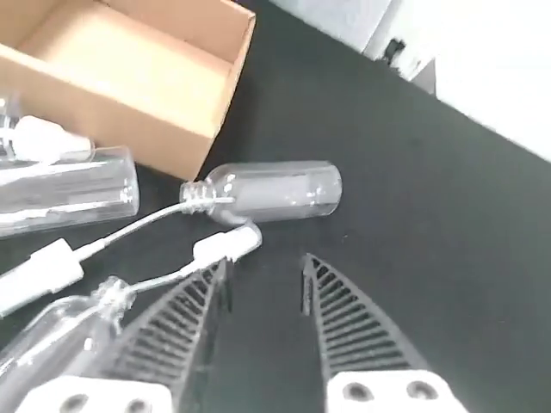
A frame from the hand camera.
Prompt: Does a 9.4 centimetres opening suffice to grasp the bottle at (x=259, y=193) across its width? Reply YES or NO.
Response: YES

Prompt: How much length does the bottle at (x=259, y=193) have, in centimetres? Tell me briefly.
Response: Looks like 11.5 centimetres.

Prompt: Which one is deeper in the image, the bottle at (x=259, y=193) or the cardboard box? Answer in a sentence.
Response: The cardboard box sits farther back.

